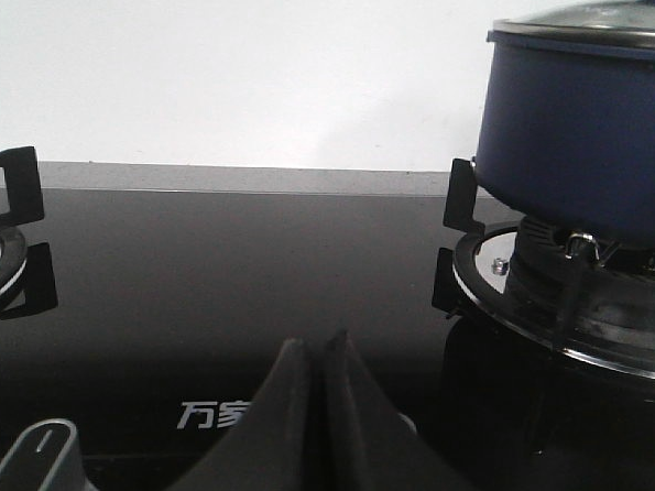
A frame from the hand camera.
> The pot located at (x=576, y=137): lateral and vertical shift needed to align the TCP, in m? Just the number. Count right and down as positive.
[0.118, -0.023]
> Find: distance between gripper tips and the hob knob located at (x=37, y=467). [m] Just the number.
0.089
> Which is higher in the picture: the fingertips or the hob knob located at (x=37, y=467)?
the fingertips
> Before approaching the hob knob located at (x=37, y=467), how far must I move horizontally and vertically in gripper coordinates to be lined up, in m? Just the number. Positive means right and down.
[-0.076, 0.042]
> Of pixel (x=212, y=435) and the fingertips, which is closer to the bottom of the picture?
pixel (x=212, y=435)
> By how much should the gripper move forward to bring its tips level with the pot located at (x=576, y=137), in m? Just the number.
0.145
